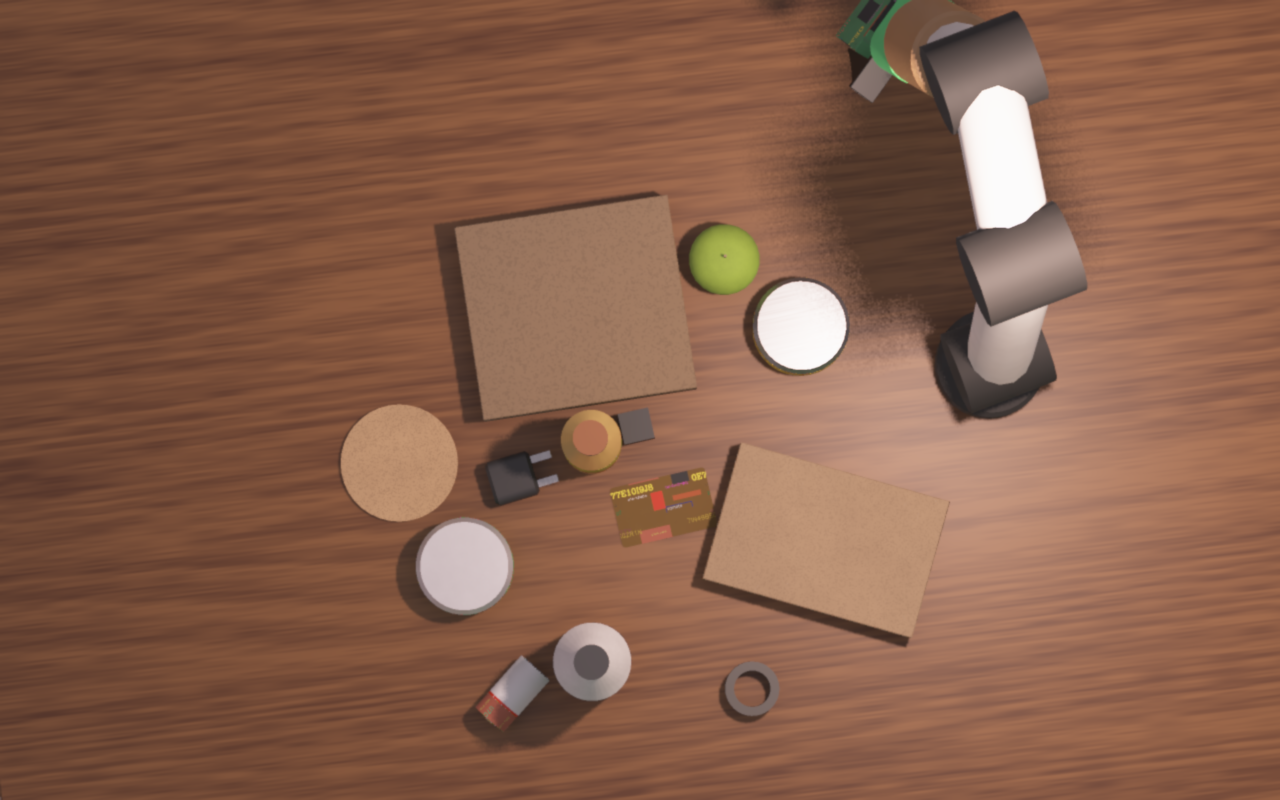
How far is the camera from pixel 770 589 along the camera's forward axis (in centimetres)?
363.8

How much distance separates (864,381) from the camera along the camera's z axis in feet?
12.075

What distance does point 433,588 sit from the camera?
3636mm

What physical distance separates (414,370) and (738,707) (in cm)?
41.2

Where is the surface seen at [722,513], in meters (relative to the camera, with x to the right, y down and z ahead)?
(0.072, 0.099, 3.641)

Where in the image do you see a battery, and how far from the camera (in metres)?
(512, 693), 3.633 metres

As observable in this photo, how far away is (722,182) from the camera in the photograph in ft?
12.106

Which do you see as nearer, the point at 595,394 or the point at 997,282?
the point at 997,282

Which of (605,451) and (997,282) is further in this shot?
(605,451)

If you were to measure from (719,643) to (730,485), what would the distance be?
142 millimetres

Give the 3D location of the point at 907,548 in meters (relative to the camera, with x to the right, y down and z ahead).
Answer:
(0.234, 0.130, 3.640)

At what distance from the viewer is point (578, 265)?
11.978 ft

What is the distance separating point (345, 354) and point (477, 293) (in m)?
0.133

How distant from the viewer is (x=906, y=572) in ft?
11.938

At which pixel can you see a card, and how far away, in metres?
(663,507), 3.674 metres

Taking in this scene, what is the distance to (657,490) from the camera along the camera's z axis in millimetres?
3675

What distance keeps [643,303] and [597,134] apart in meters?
0.162

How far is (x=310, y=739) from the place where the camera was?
3664 mm
